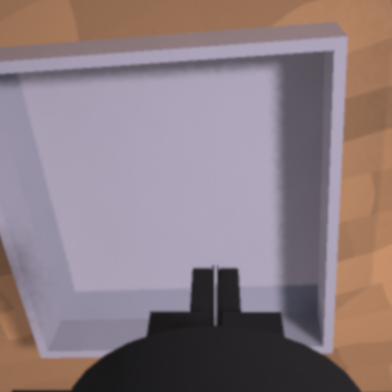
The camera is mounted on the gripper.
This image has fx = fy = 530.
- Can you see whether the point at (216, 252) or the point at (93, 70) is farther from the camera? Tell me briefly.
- The more distant is the point at (216, 252).
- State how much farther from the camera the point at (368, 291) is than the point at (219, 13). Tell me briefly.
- About 9.0 cm further away.
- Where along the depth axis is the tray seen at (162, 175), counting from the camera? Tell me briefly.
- It's 35.8 cm away.
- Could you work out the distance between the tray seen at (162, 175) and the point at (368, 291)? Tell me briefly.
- Around 18.0 cm.
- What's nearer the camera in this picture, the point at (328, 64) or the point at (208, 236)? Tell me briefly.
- Looks like the point at (328, 64).
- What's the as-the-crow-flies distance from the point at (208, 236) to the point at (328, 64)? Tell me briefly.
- Close to 14.8 cm.
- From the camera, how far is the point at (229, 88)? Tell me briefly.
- 32.5 cm or so.
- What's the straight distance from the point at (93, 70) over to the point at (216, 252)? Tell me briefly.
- That's roughly 15.4 cm.
